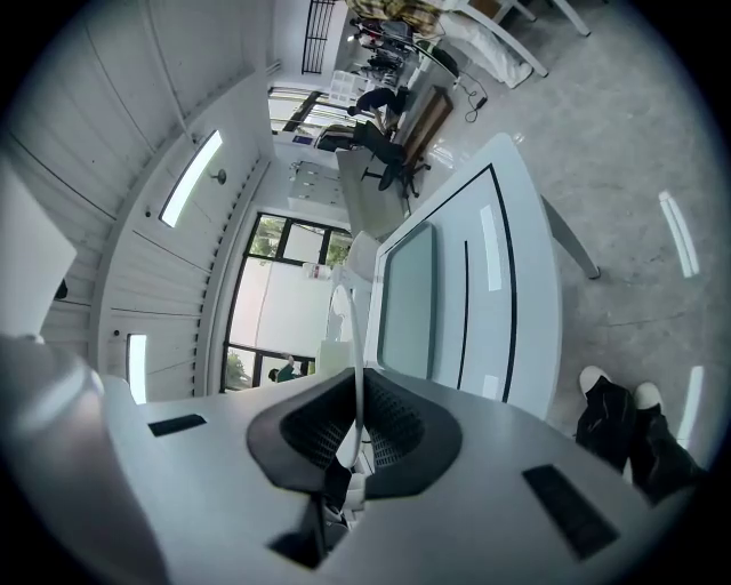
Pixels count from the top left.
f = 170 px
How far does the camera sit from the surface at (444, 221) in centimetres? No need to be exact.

Around 33 centimeters

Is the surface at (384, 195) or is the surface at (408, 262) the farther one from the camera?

The surface at (384, 195)

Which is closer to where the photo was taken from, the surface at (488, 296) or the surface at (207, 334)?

The surface at (488, 296)

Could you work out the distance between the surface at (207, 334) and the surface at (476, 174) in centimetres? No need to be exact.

Around 357 centimeters

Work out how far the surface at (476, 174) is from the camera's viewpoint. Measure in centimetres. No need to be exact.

Around 25 centimeters

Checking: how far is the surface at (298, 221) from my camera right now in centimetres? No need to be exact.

Around 333 centimeters

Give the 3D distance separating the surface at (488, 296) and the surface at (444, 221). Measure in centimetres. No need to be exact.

Around 19 centimeters

